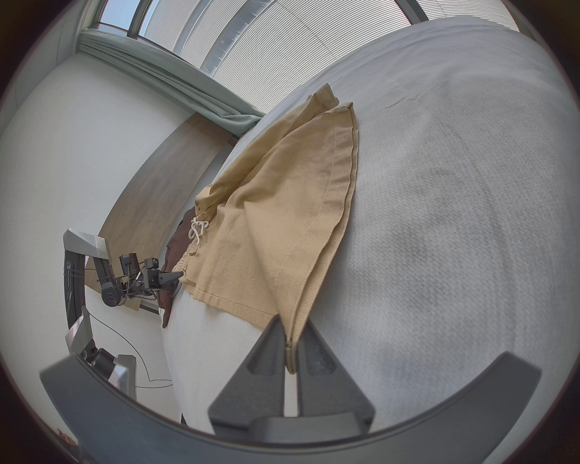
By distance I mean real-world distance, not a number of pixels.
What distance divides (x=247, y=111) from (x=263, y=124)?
0.478 metres

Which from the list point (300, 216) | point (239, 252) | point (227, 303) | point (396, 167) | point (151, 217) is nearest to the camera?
point (396, 167)

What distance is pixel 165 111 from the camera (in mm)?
845

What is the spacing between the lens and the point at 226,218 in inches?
8.59

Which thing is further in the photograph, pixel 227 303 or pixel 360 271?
pixel 227 303

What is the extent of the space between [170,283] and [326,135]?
0.461 metres

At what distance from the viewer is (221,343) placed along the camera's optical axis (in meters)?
0.142

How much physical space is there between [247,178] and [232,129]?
1195 mm

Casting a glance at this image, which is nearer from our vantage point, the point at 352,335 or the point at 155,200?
the point at 352,335

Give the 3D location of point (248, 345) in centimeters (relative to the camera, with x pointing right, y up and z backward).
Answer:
(-3.4, -9.6, -11.4)

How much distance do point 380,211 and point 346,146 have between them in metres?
0.075

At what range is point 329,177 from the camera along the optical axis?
0.417 ft

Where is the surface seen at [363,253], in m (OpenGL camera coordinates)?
(0.043, -0.012, -0.085)

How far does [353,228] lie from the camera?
9.6 centimetres

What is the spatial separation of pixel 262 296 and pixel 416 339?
0.108 m

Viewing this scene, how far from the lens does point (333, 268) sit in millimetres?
94

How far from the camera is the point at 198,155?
1.006 meters

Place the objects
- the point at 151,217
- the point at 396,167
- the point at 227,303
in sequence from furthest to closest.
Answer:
1. the point at 151,217
2. the point at 227,303
3. the point at 396,167

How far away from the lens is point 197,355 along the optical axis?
16.7cm

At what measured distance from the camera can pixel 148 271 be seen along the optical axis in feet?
1.004

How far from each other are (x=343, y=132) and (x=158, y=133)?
1.382 metres

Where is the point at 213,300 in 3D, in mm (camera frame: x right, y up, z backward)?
(-88, -80, -165)

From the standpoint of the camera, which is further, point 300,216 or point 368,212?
point 300,216
